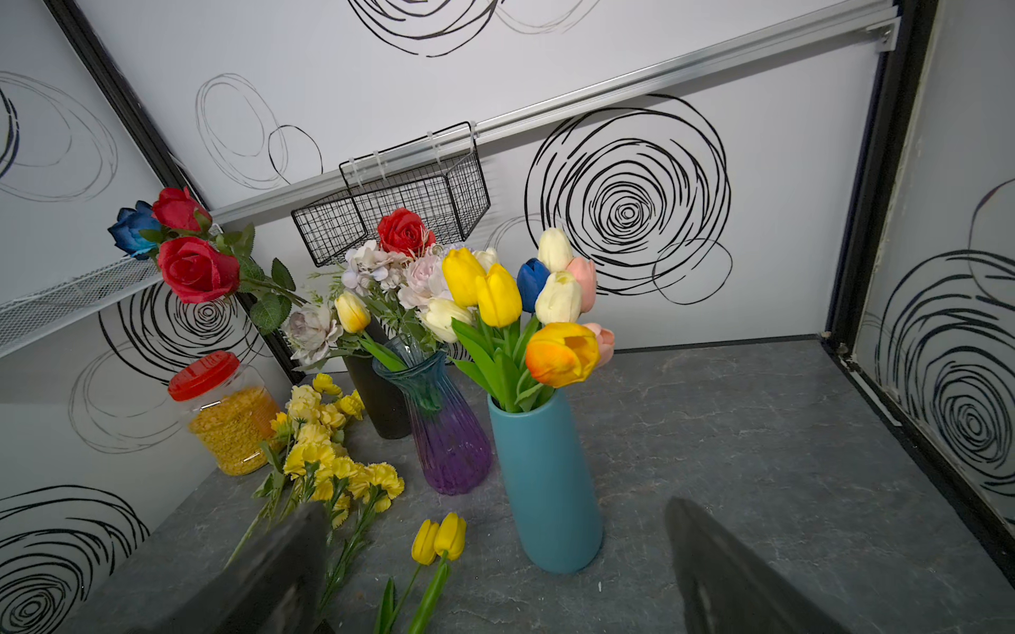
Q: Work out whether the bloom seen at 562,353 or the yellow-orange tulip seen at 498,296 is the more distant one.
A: yellow-orange tulip
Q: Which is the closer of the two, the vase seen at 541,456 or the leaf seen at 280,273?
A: vase
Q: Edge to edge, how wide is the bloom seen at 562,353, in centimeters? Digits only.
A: 3.8
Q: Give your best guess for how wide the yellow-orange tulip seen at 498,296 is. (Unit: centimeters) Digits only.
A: 3.1
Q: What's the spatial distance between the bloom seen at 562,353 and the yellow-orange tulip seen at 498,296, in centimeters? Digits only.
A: 9.9
